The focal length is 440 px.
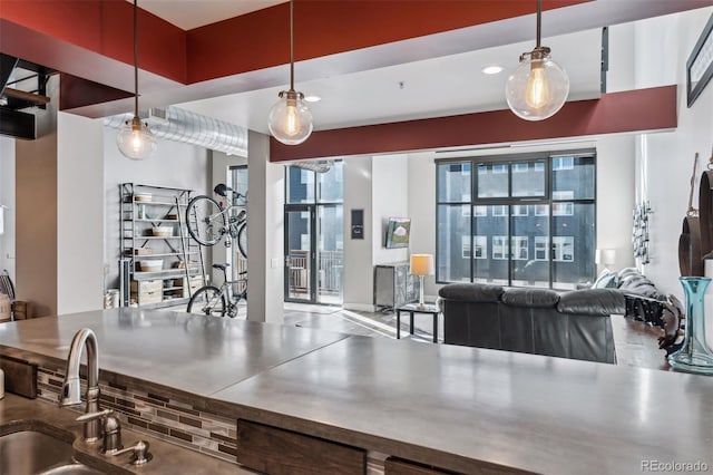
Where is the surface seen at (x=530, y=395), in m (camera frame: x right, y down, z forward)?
(0.49, 0.44, 1.22)

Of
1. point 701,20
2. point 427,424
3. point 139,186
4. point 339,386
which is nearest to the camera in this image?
point 427,424

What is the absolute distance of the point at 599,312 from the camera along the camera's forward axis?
12.8 ft

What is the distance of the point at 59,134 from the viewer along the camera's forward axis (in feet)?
11.6

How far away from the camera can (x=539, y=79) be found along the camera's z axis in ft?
5.54

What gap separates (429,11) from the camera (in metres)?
2.17

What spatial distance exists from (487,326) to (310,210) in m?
6.05

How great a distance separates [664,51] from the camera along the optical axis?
4.20 m

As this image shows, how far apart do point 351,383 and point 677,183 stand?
345 centimetres

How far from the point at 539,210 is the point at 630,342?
20.7 feet

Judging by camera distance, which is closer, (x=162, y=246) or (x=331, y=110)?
(x=331, y=110)

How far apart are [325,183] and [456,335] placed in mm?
5792

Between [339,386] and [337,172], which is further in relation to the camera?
[337,172]

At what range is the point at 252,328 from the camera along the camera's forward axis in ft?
6.90

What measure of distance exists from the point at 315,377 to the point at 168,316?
4.48ft

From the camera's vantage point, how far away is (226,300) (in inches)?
265

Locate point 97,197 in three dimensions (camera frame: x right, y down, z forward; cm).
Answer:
(-223, -34, 376)

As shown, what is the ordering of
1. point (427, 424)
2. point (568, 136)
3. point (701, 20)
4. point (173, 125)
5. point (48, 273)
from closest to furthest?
1. point (427, 424)
2. point (701, 20)
3. point (48, 273)
4. point (568, 136)
5. point (173, 125)

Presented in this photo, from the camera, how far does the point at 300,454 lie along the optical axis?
112cm

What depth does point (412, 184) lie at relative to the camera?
32.5 ft

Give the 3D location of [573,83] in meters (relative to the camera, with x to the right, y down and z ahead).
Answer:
(1.87, -1.33, 3.77)

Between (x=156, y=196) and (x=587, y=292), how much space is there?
26.2 ft

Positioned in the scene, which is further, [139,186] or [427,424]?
[139,186]
